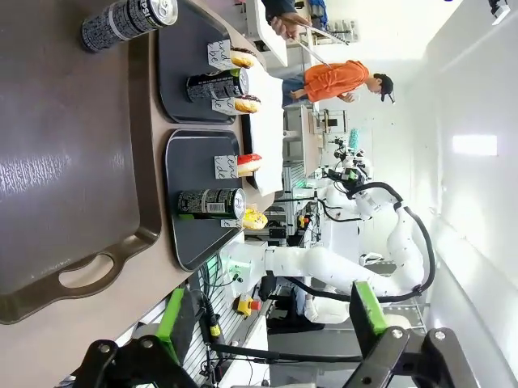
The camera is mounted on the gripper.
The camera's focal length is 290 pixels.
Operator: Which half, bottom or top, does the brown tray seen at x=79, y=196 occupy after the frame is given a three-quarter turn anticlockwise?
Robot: top
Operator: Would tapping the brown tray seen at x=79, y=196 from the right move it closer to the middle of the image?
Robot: no
